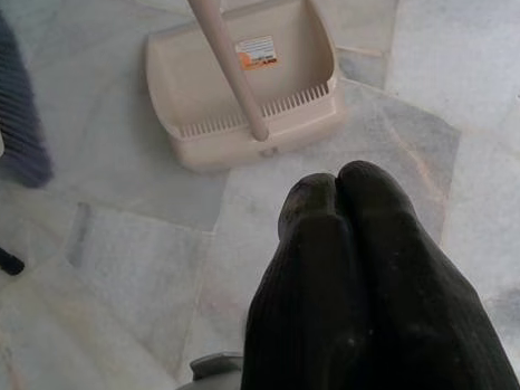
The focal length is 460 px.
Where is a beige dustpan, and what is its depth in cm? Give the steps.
Location: (268, 57)
Edge pixels: (146, 64), (327, 34)
Size in pixels = √((327 − 146)² + (64 − 34)²) = 183 px
Actual size ≈ 25.7 cm
Distance = focal length × actual size ÷ size in pixels = 460 × 25.7 ÷ 183 = 64.6 cm
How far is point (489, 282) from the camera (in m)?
0.65
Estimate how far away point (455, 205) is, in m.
0.66
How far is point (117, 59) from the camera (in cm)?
68.8
